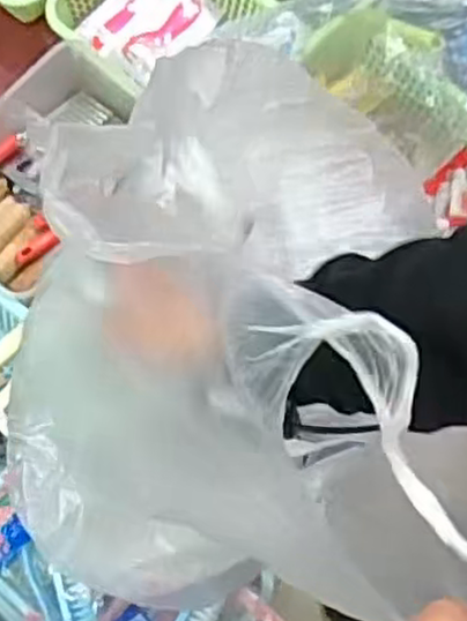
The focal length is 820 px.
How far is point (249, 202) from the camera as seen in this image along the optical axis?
0.712 metres

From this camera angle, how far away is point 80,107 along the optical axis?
114.2 centimetres

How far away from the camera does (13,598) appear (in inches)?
33.41

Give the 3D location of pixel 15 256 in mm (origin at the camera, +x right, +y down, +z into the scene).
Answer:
(-268, -65, 998)

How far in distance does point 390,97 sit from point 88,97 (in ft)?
1.317

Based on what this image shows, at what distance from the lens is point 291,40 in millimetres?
1091

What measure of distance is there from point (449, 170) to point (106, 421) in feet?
2.041

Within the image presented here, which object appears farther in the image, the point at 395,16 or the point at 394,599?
the point at 395,16

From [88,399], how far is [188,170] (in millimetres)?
274

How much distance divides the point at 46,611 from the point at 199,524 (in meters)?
0.273

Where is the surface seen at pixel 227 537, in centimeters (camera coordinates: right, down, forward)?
(-0.6, 18.8, 66.6)

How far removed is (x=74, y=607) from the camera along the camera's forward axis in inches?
31.43

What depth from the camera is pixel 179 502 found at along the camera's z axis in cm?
66.2

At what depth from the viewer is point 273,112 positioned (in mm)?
717

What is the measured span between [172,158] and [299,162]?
11.80 inches

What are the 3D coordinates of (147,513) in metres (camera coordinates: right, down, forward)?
(-0.071, 0.168, 0.662)

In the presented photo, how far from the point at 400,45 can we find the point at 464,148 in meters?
0.147

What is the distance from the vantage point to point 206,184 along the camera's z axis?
0.466 metres

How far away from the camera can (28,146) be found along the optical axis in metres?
1.062
